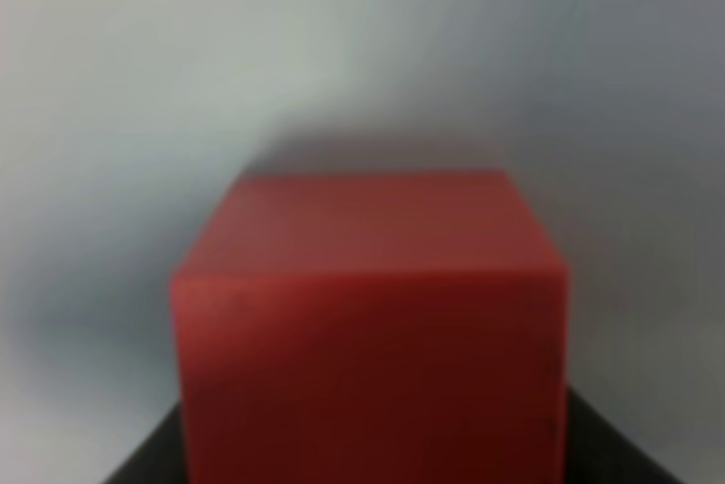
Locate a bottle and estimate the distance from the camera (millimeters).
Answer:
I can't answer that: there isn't a bottle in the photo.
